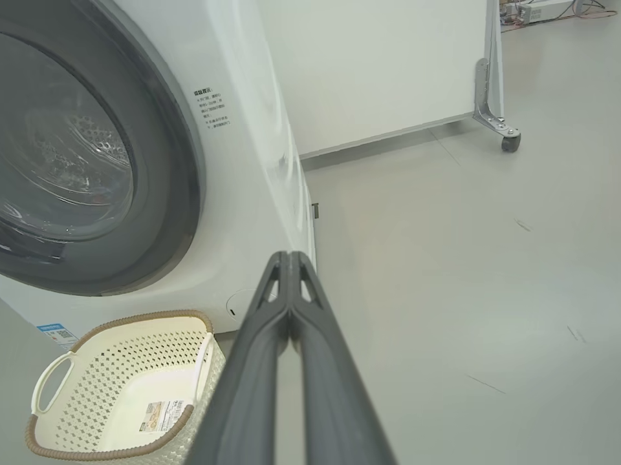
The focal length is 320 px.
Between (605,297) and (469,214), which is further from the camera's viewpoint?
(469,214)

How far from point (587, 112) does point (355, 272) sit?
83.6 centimetres

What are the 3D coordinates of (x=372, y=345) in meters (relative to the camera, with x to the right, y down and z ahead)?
(0.099, 0.182, 0.519)

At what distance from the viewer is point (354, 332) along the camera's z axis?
1.806 ft

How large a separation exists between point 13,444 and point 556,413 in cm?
88.1

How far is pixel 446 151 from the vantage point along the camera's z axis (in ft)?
3.282

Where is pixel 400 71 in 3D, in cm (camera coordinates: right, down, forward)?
(25.5, -46.5, 100.0)

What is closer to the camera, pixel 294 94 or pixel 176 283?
pixel 176 283

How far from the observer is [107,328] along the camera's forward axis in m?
0.530

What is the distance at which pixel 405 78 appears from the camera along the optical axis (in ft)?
3.326

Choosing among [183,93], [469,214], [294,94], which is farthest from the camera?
[294,94]

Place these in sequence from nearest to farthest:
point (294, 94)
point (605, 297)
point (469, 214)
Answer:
point (605, 297)
point (469, 214)
point (294, 94)

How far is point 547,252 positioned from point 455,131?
615mm

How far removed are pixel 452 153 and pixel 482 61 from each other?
0.922 feet

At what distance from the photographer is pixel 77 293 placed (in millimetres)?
464

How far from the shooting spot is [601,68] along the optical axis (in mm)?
1204

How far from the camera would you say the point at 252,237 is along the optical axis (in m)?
0.458

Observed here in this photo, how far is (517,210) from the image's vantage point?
0.705 m

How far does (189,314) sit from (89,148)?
0.287 metres

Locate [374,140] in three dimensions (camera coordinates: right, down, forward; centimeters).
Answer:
(20.6, -29.9, 111.1)

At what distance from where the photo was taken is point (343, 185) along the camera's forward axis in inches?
40.04

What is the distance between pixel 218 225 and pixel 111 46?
0.230 m

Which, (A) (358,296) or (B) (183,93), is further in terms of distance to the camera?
(A) (358,296)
